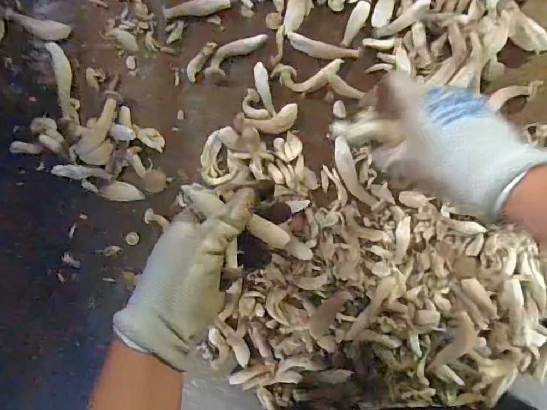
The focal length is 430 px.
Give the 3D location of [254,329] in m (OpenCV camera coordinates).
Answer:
(-0.019, 0.125, 0.429)

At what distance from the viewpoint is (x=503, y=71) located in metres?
0.408

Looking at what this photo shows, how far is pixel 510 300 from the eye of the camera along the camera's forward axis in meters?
0.386

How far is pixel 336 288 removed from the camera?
0.424 meters

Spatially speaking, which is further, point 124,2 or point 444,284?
point 124,2

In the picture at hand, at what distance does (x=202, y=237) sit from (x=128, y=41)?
0.265m

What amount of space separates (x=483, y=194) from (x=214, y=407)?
351mm

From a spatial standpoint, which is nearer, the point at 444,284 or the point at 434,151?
the point at 434,151

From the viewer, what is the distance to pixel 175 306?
0.312 meters

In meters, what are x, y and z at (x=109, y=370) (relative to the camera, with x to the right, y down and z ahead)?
(-0.112, 0.113, 0.291)

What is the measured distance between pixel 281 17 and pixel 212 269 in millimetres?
272

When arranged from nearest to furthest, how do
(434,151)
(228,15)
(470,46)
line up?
(434,151)
(470,46)
(228,15)

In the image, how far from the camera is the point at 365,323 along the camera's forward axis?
0.408 meters

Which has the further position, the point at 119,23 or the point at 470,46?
the point at 119,23

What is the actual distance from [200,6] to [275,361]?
0.372 m

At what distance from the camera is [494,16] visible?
403 mm

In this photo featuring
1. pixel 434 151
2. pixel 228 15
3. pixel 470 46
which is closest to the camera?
pixel 434 151

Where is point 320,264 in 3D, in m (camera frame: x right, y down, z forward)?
(0.047, 0.060, 0.431)

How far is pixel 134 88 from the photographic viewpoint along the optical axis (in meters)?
0.462

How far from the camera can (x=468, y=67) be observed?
1.309 ft

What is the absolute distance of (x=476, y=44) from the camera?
395mm

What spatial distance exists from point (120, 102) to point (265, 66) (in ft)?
0.529

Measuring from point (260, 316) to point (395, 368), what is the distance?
0.138 meters
